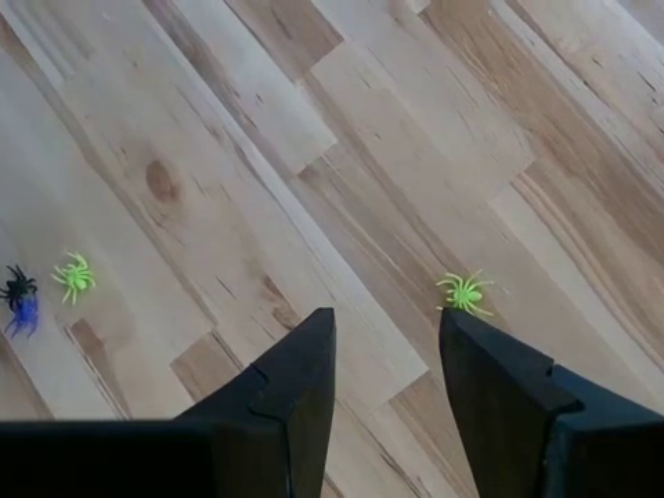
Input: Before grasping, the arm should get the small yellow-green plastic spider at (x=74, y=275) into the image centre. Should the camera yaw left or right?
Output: left
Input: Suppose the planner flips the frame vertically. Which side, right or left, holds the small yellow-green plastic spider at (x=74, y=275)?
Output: left
